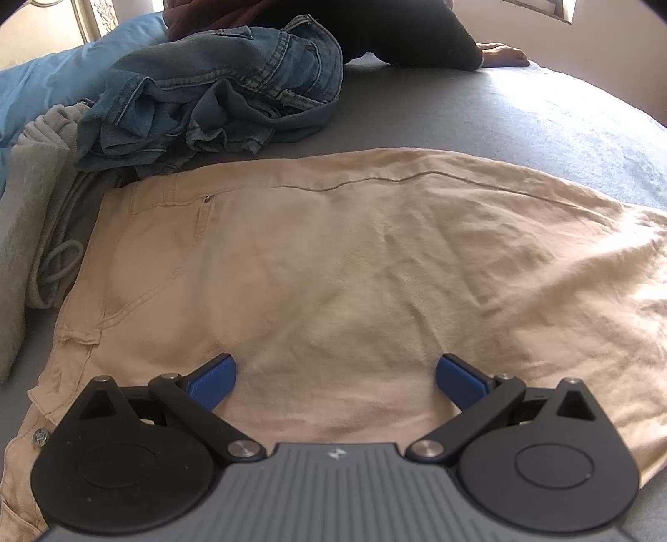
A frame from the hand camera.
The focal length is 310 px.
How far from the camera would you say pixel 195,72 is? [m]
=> 0.196
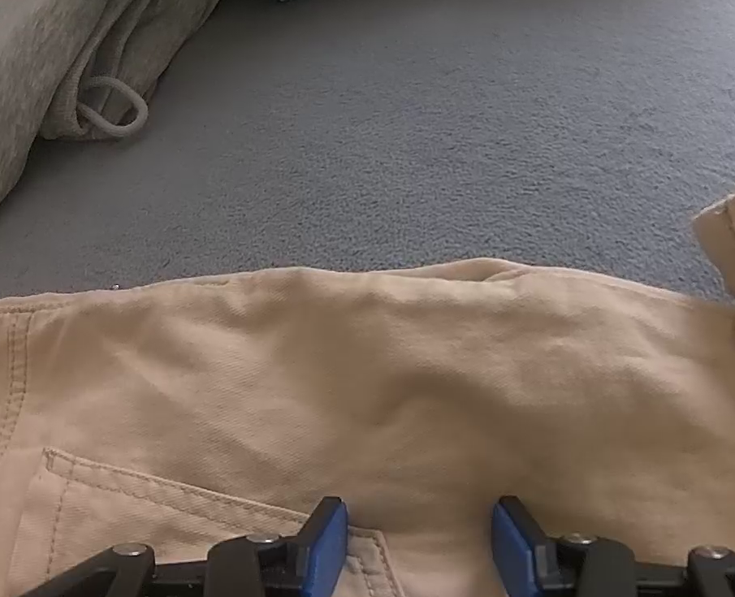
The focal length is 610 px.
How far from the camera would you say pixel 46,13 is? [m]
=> 0.242
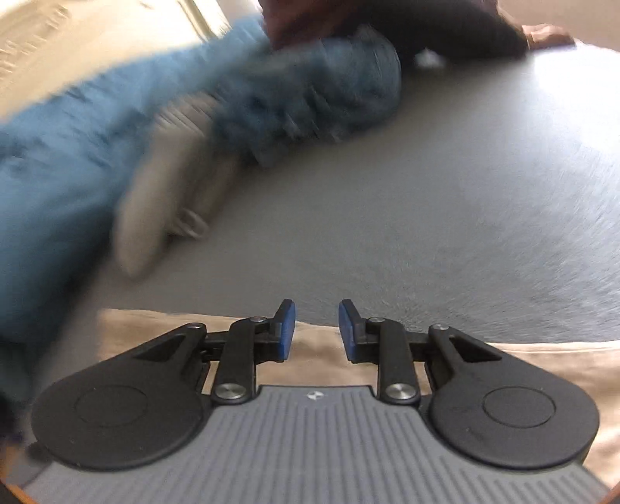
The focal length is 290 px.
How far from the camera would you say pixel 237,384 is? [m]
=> 0.061
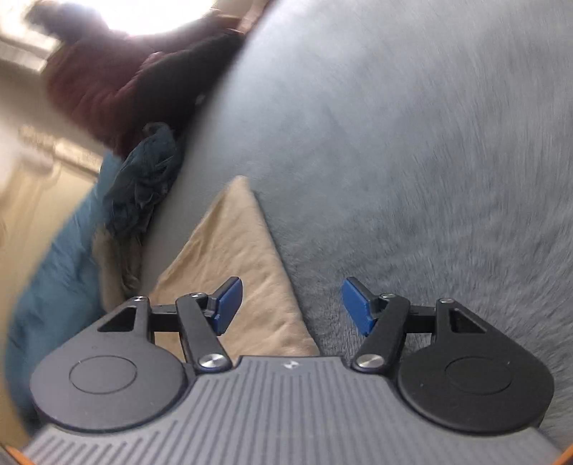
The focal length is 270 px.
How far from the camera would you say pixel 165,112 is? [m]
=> 0.602
